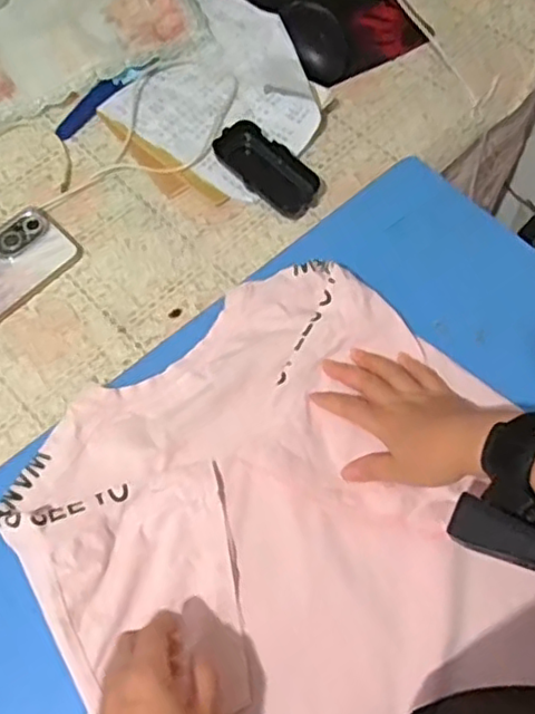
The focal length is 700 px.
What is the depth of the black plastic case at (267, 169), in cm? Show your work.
Edges: (224, 128), (310, 207)
Actual size ≈ 11.6 cm
Apparent size = √((310 − 224)² + (207 − 128)²) = 117 px
Distance from the camera = focal length × actual size / apparent size = 700 × 11.6 / 117 = 69.4 cm
